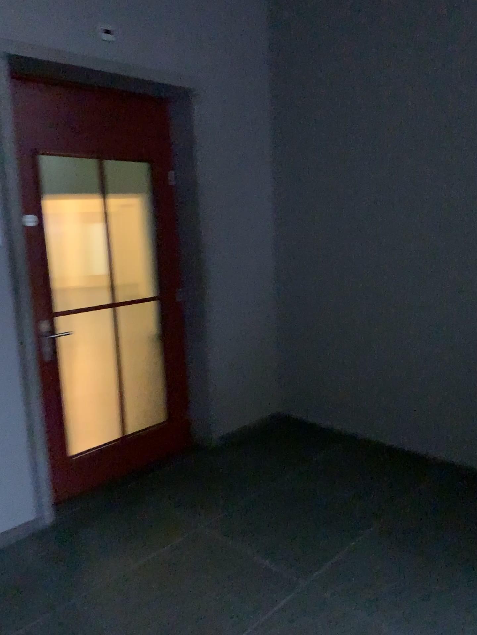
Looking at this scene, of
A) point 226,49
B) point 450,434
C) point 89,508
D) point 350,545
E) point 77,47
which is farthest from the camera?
point 226,49

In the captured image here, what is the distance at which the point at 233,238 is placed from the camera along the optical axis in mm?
3768

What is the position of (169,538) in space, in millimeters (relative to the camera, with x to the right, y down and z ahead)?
(-345, 1149, 2662)

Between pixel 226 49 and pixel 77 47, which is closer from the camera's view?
pixel 77 47

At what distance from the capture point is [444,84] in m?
2.93

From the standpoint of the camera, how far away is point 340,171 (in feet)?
11.4

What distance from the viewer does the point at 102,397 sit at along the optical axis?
3.25 meters

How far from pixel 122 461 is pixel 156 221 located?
5.16 ft

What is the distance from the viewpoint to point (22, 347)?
8.79 feet

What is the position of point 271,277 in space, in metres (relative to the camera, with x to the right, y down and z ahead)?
(0.25, -0.25, 4.03)

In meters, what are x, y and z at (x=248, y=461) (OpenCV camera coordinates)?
(0.07, 1.00, 3.50)

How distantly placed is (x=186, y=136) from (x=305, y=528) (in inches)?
96.0

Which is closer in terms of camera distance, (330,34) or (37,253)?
(37,253)

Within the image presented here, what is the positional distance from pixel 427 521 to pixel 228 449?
4.70 feet

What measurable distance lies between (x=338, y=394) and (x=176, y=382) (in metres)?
1.14

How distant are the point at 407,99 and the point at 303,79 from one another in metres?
0.80

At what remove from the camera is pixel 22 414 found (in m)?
2.69

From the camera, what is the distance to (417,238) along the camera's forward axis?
3166 mm

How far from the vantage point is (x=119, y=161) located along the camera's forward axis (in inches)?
126

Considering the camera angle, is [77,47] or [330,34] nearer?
[77,47]

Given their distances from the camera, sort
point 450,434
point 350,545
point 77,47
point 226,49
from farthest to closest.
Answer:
point 226,49 → point 450,434 → point 77,47 → point 350,545

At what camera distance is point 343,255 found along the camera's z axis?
3.56 metres

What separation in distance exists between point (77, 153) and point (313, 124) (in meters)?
1.58
